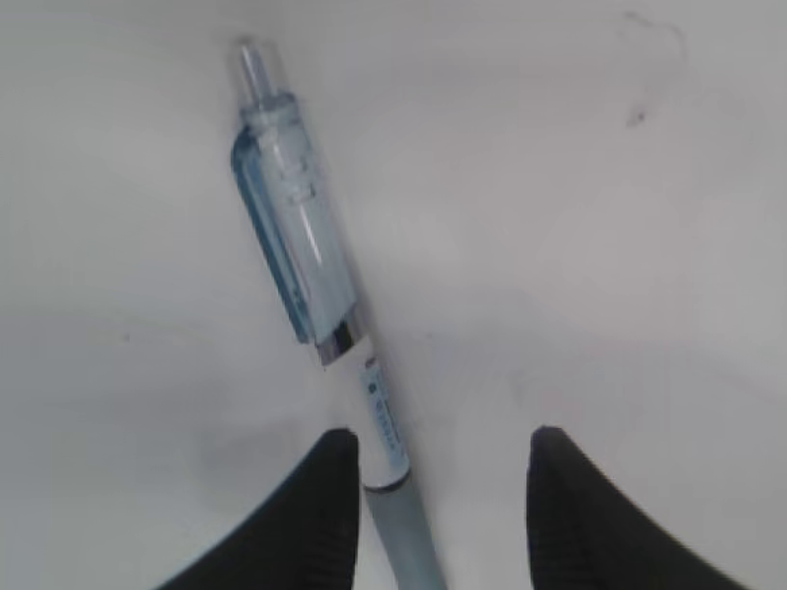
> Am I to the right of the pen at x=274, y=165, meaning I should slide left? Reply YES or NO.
YES
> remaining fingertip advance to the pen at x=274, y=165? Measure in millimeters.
27
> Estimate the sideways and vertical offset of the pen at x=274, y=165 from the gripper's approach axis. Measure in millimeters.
left: 33, up: 52
